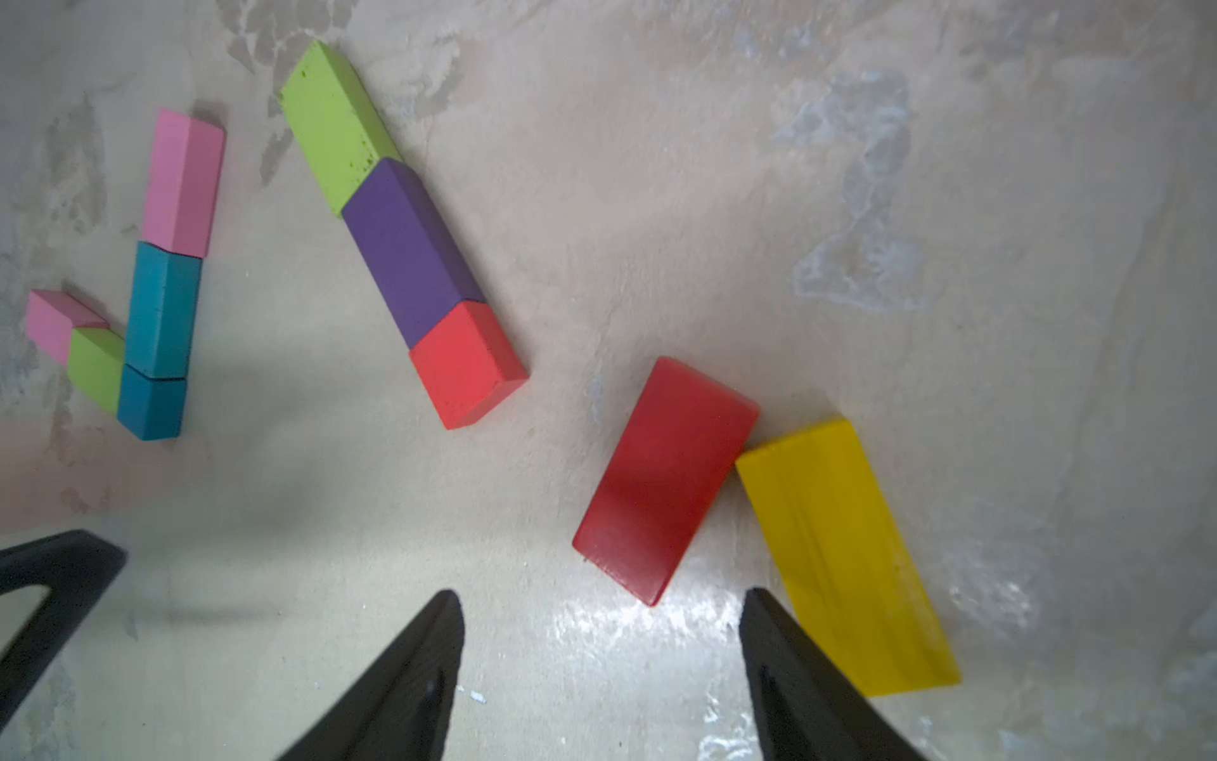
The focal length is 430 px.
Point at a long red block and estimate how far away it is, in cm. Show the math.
Pixel: (691, 421)
Endpoints: (613, 577), (712, 379)
Size in pixels = √((712 - 613)² + (577 - 379)²) = 221 px
Real size ≈ 6.1 cm
Depth = focal length × real size / size in pixels = 430 × 6.1 / 221 = 11.9 cm
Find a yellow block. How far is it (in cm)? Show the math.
Pixel: (864, 611)
Endpoints: (790, 595), (904, 544)
Size in pixels = √((904 - 790)² + (595 - 544)²) = 125 px
Real size ≈ 2.9 cm
Depth = focal length × real size / size in pixels = 430 × 2.9 / 125 = 10.0 cm
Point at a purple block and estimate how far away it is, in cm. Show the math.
Pixel: (399, 231)
Endpoints: (368, 176), (443, 317)
Size in pixels = √((443 - 368)² + (317 - 176)²) = 160 px
Real size ≈ 6.0 cm
Depth = focal length × real size / size in pixels = 430 × 6.0 / 160 = 16.1 cm
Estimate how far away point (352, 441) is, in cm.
18.5
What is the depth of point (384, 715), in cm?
6.5
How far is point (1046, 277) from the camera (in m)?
0.100
